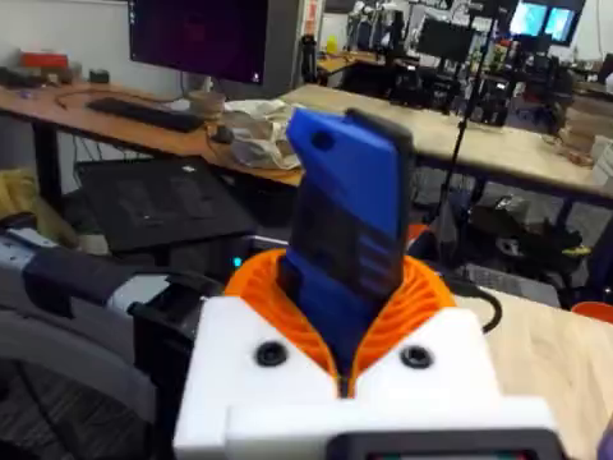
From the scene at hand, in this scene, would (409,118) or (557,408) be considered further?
(409,118)

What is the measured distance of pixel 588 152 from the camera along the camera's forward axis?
6.625ft

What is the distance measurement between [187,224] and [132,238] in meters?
0.099

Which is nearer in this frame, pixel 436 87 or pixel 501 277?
pixel 501 277

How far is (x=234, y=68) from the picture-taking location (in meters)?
1.681

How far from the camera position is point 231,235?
840 mm

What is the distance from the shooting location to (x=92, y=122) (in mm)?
1557

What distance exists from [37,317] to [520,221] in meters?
2.279

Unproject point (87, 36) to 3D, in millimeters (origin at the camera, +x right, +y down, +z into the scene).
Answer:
(-975, -866, 2128)

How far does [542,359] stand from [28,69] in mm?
1934

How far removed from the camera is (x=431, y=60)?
12.603 feet

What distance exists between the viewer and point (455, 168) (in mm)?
1881

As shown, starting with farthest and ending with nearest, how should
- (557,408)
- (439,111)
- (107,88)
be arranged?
(439,111), (107,88), (557,408)

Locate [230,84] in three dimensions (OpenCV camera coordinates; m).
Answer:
(-0.346, -0.666, 2.155)

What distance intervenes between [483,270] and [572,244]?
128.4 centimetres

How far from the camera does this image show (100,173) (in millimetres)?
977

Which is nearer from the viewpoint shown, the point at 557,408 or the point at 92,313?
the point at 92,313

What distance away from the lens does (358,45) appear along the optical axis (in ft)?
12.980

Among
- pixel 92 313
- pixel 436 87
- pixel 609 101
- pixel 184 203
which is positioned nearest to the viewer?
pixel 92 313

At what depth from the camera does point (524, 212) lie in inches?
90.98

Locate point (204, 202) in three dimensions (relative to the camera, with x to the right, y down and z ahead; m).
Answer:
(-0.198, -0.054, 0.926)

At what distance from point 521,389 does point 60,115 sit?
1.549 meters

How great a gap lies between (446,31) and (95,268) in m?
3.889
